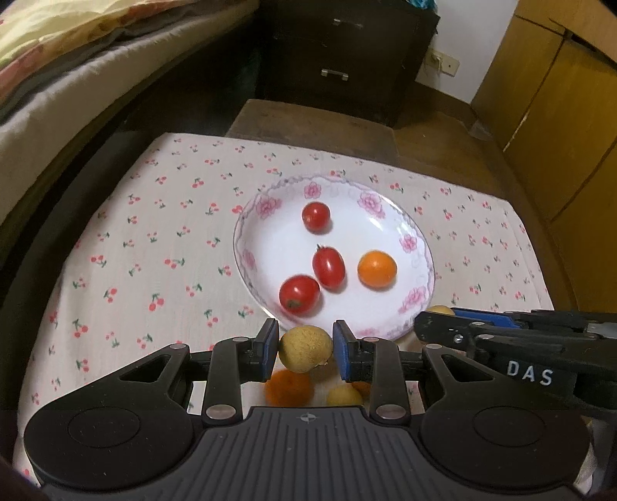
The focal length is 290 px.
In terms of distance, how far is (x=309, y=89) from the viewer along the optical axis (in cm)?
89.8

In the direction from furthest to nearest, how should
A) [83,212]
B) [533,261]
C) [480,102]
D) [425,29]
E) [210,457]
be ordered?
[480,102]
[425,29]
[533,261]
[83,212]
[210,457]

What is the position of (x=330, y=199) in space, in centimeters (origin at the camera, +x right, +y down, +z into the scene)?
(2.5, -6.6, 30.5)

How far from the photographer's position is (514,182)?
0.848 metres

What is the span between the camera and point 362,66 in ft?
2.625

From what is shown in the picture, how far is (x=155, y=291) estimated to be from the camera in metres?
0.224

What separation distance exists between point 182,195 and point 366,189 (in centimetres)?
20.2

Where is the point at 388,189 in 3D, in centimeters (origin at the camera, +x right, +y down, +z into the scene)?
(10.4, -9.2, 35.6)

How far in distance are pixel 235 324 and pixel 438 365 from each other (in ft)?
0.583

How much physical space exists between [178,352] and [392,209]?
0.260m

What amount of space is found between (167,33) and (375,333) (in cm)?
47.0

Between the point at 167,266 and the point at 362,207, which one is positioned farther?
the point at 362,207

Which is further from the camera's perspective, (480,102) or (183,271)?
(480,102)

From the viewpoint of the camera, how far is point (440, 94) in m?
1.140

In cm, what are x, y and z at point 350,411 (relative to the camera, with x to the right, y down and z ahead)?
(1.0, 3.6, 6.2)

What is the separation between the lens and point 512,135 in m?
0.842

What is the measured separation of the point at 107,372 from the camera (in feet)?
0.576

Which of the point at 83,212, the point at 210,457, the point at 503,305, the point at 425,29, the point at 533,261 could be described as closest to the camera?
the point at 210,457

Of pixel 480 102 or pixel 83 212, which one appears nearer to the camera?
pixel 83 212

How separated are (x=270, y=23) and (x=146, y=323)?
3.110ft

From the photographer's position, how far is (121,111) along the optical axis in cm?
27.6

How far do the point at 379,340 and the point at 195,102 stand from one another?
0.560 meters

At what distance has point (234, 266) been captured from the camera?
0.256m
